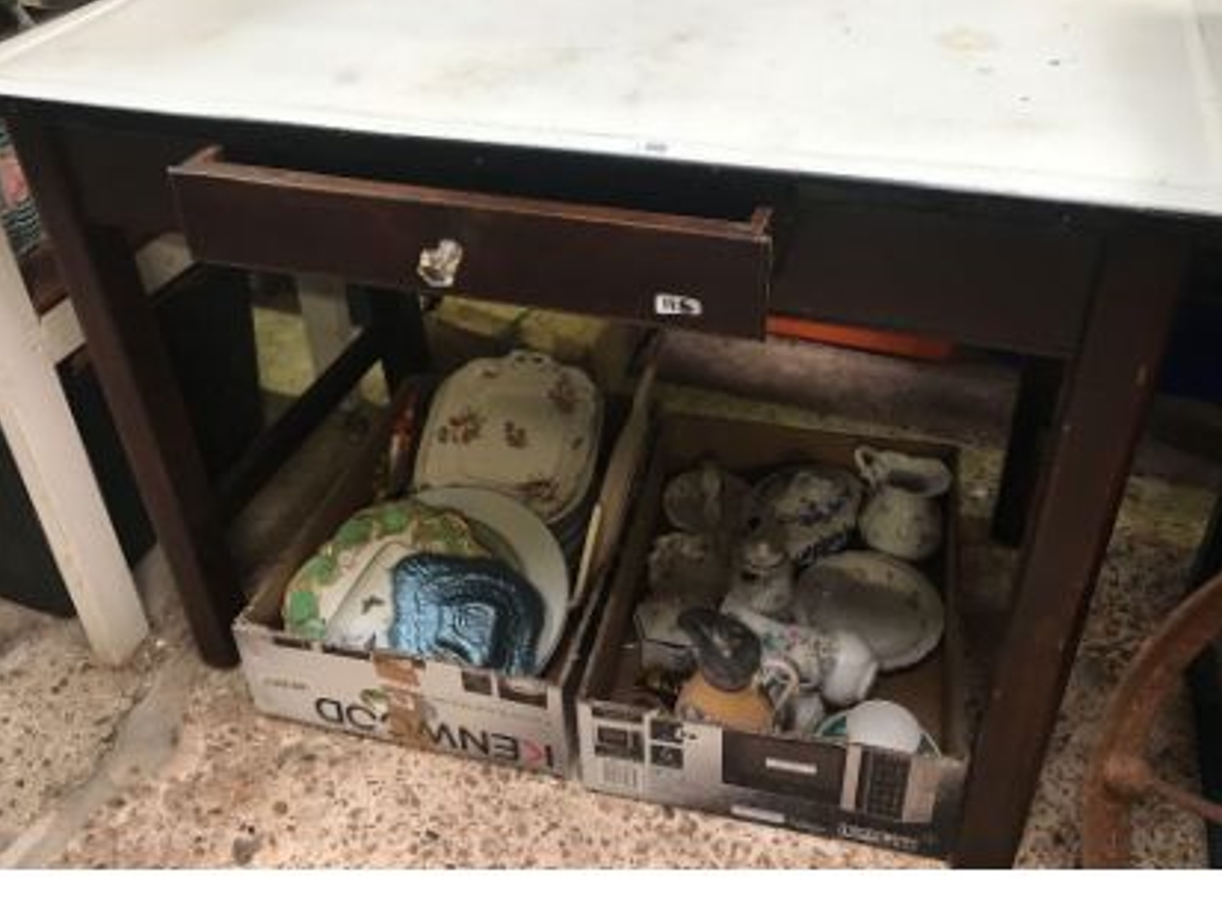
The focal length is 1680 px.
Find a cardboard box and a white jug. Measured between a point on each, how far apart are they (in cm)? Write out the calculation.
Cardboard box: pixel (767, 758), depth ≈ 149.2 cm
White jug: pixel (903, 504), depth ≈ 172.9 cm
Difference in the image plane ≈ 26.2 cm
Depth difference = 172.9 - 149.2 = 23.7 cm
Straight-line distance = √(difference in the image plane² + depth difference²) = √(26.2² + 23.7²) = 35.3 cm
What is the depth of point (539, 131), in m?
1.235
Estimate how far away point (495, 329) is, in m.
2.099
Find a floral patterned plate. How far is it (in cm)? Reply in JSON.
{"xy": [365, 572], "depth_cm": 165.2}
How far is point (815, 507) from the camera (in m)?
1.747
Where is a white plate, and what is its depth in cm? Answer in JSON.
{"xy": [513, 433], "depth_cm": 177.0}
